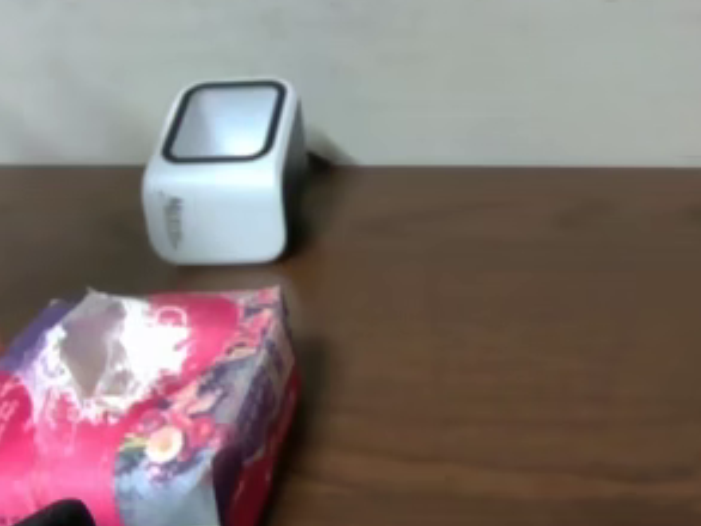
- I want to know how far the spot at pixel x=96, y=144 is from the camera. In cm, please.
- 69.5 cm or so.
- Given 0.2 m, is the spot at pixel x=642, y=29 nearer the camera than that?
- nope
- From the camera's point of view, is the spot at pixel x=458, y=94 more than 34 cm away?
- yep
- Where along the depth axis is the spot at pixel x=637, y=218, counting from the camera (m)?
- Its depth is about 0.505 m.
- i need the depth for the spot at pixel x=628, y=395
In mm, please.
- It's 355 mm away.
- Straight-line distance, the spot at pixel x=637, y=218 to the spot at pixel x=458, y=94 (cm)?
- Somewhere around 17.1 cm.
